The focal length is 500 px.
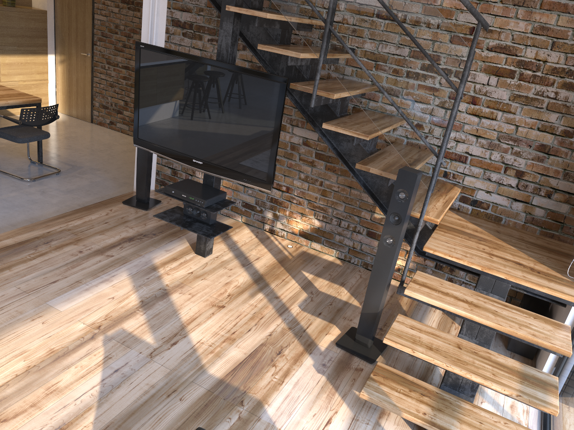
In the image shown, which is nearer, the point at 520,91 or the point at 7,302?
the point at 7,302

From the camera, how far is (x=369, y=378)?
264cm

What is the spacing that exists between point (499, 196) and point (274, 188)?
1831 mm

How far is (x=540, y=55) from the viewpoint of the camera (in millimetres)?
3207

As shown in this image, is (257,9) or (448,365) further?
(257,9)

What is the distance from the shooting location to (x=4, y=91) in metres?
5.44

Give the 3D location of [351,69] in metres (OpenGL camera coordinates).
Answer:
(0.37, 0.87, -2.81)

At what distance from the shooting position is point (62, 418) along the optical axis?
2.31m

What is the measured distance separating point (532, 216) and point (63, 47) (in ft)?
22.6

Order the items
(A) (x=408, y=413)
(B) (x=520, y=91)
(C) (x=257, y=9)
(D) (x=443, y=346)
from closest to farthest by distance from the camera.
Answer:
1. (A) (x=408, y=413)
2. (D) (x=443, y=346)
3. (B) (x=520, y=91)
4. (C) (x=257, y=9)

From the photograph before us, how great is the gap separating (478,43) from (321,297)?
2.07 meters

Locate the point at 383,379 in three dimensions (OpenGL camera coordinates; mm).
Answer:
(517, -839, -2659)

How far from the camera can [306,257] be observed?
424 centimetres

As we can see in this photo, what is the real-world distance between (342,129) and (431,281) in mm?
1062

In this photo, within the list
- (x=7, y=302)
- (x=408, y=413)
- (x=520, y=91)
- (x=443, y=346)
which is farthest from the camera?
(x=520, y=91)

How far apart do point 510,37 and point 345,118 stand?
120cm

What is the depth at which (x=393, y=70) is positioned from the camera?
2712mm

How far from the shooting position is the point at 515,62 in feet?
10.8

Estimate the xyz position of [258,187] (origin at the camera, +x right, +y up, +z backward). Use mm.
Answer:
(-191, 238, -3347)

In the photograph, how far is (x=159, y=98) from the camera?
11.5 feet

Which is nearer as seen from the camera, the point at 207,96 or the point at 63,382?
the point at 63,382

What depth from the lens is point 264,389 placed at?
2.70 metres

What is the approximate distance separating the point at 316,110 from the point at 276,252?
1302 mm
